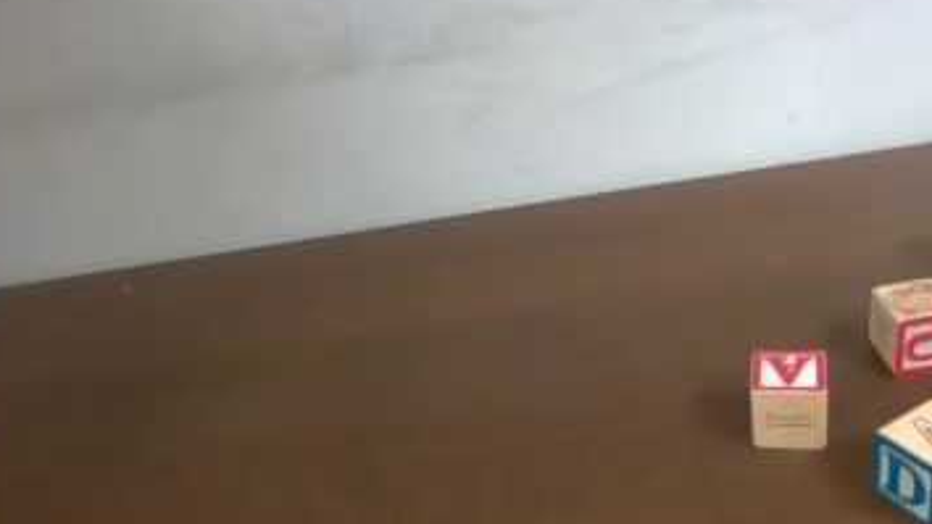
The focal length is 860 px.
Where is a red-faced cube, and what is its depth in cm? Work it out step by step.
Pixel: (920, 319)
Edges: (917, 280), (917, 372)
Size in the image = 372 - 280 = 92 px
Actual size: about 4.2 cm
Distance from the camera = focal length * actual size / size in the image = 860 * 4.2 / 92 = 39.3 cm
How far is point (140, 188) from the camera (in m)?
0.647
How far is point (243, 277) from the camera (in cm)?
61.6
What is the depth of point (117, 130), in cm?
62.5
